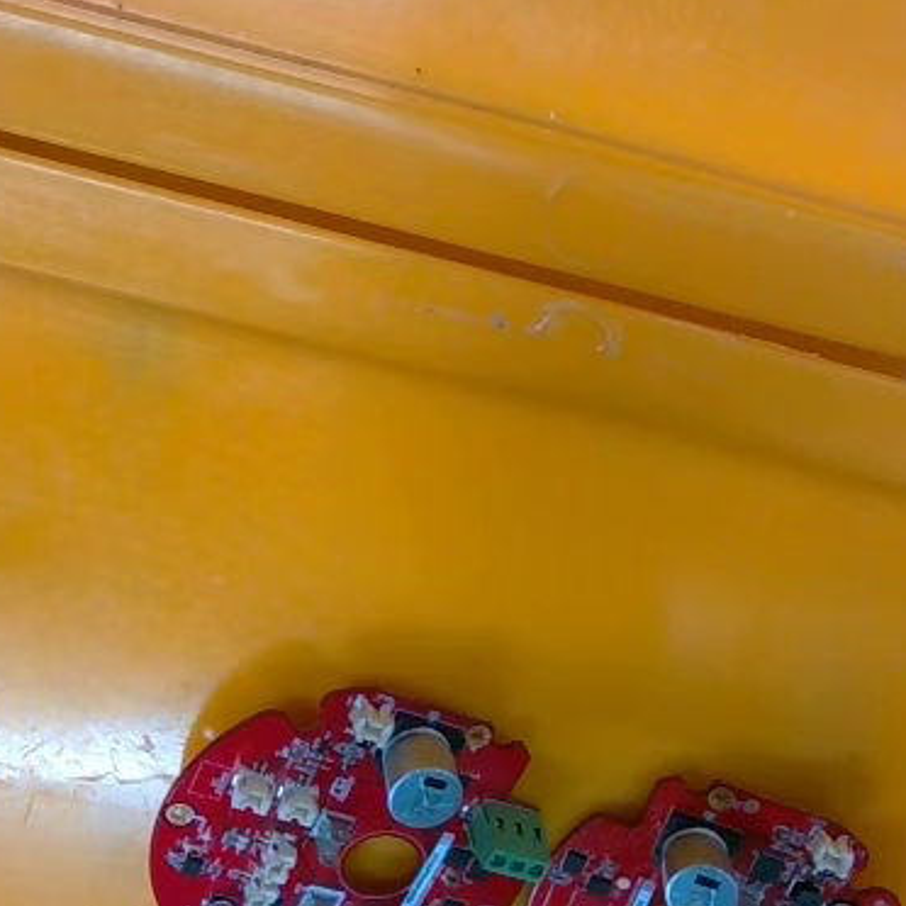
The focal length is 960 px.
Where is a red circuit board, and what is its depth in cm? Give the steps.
Pixel: (200, 843)
Opposite edges: (155, 830), (468, 848)
Span in pixels = sqrt((468 - 155)^2 + (848 - 830)^2) = 314 px
True span: about 7.4 cm
Distance from the camera = focal length * true span / span in pixels = 960 * 7.4 / 314 = 22.6 cm
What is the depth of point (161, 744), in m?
0.226
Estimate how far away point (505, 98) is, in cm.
17.8
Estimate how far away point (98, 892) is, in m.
0.242
